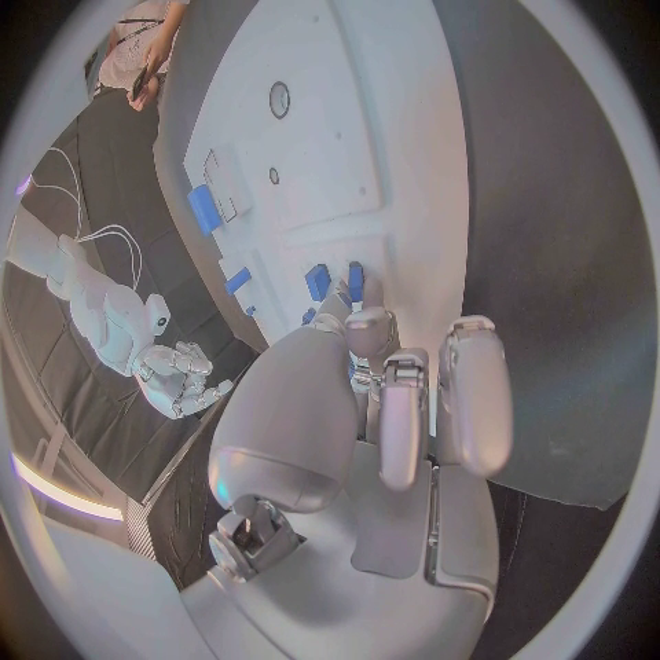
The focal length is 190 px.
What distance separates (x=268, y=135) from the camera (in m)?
0.112

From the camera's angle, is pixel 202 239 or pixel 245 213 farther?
pixel 202 239

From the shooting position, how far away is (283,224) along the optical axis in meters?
0.158

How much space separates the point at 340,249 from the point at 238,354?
1329 millimetres

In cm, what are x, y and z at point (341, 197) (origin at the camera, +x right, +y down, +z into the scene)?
(0.6, -7.2, 11.1)

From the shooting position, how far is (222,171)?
14.5 cm

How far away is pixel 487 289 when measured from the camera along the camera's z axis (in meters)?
0.095

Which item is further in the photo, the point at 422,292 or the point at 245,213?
the point at 245,213

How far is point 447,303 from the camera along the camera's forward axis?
11.4 centimetres

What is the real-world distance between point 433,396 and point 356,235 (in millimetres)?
147

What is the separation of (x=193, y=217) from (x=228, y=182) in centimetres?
28.2

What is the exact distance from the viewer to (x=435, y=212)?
0.088 meters

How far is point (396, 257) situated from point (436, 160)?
0.189 ft

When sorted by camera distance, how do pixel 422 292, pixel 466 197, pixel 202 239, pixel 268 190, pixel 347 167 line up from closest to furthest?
pixel 466 197 < pixel 347 167 < pixel 422 292 < pixel 268 190 < pixel 202 239

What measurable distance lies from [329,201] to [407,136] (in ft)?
0.206

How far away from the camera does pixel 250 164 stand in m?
0.141

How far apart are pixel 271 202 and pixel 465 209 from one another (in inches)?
6.19

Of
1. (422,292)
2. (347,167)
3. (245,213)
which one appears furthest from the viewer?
(245,213)

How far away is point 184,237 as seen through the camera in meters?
0.446

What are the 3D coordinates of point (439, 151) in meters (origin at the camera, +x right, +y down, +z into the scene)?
(0.054, -0.075, 0.069)

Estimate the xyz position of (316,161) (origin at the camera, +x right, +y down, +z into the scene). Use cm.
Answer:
(-1.1, -9.3, 10.5)

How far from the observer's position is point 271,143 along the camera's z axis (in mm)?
115

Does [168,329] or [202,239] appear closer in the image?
[202,239]
